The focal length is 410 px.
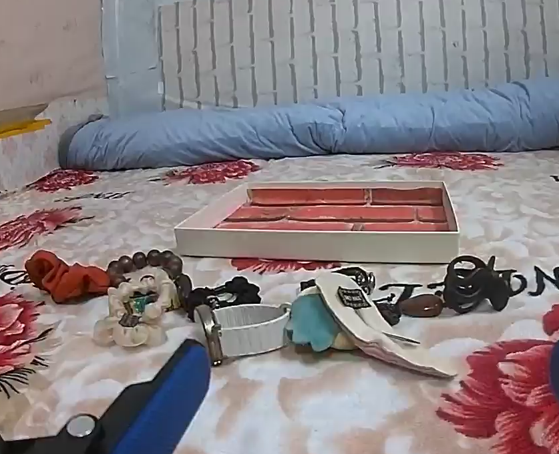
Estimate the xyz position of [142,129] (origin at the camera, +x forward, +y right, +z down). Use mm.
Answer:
(1261, -455, -306)

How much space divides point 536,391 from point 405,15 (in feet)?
4.785

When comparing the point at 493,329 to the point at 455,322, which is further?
the point at 455,322

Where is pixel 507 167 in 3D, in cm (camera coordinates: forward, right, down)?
(78.1, 48.5, -13.0)

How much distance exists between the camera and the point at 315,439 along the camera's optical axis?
7.38 inches

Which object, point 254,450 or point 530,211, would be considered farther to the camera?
point 530,211

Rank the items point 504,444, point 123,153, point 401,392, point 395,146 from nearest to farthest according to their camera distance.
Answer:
point 504,444 < point 401,392 < point 395,146 < point 123,153

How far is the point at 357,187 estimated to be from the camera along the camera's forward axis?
64.3 centimetres

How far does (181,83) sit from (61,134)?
0.541m

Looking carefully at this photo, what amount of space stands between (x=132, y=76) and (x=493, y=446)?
1803 mm

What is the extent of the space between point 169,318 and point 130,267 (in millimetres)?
140

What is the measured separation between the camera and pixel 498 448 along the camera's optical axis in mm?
157

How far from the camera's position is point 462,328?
27.5 cm

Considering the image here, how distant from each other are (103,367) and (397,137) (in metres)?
0.944

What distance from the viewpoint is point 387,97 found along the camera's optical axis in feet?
3.837

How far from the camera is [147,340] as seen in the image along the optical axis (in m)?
0.302

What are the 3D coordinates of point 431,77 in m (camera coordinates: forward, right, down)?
(1.364, 0.536, -0.552)

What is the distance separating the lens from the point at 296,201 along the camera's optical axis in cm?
67.4

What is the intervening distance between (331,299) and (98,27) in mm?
1705

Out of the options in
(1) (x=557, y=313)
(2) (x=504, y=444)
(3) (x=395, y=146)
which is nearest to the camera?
(2) (x=504, y=444)

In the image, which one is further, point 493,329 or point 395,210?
point 395,210

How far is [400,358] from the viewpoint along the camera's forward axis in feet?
0.755

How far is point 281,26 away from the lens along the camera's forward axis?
144.0cm
